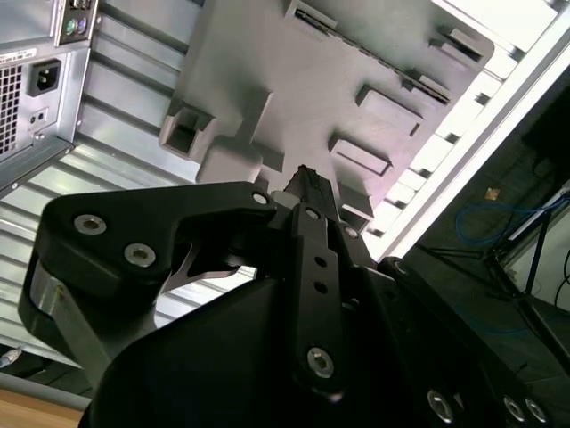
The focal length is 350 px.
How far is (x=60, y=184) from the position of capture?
362 millimetres

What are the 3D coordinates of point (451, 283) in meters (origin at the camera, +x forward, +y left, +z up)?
(1.485, -0.711, -0.308)

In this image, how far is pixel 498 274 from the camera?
46.82 inches

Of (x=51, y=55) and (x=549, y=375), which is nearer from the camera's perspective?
(x=51, y=55)

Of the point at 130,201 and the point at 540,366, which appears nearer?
the point at 130,201

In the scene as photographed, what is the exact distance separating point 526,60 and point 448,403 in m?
0.31

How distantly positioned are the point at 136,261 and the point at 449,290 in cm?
164.5

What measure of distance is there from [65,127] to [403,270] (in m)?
0.33

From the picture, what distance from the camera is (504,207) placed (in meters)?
1.26

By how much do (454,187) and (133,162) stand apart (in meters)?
0.32

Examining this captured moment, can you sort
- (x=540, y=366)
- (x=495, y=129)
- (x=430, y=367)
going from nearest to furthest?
1. (x=430, y=367)
2. (x=495, y=129)
3. (x=540, y=366)

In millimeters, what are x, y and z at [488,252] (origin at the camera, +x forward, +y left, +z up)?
(1256, -734, -149)

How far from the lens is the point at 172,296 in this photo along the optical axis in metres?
0.44

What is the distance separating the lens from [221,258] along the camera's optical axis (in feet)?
0.38

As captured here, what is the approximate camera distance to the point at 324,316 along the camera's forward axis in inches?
3.03

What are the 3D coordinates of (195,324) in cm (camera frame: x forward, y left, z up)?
(6.9, 1.7, -2.2)

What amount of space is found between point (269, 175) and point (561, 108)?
116.3cm

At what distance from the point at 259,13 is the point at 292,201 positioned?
197mm

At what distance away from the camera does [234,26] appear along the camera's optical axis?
0.27 metres

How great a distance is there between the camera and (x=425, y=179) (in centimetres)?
34.3

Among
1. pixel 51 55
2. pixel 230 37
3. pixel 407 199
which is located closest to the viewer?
pixel 51 55

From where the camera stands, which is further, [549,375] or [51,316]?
[549,375]

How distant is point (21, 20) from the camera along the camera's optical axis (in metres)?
0.20
